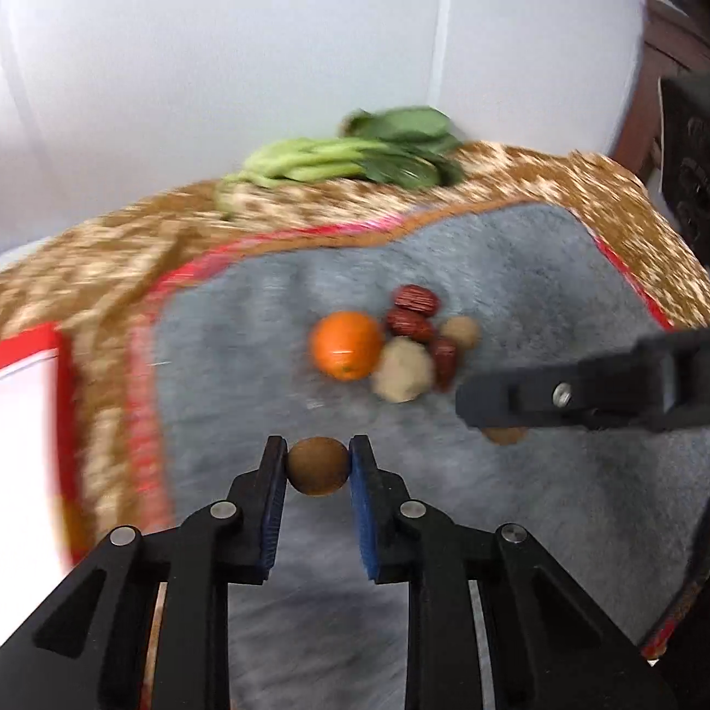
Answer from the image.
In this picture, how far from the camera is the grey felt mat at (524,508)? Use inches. About 5.1 in.
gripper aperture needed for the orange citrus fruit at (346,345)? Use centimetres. About 3.8 cm.
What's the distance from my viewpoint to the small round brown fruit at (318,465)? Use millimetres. About 112 mm.
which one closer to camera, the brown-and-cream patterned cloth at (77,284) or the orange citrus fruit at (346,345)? The orange citrus fruit.
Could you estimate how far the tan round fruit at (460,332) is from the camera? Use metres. About 0.175 m.
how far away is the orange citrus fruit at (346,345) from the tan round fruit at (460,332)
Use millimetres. About 68 mm.
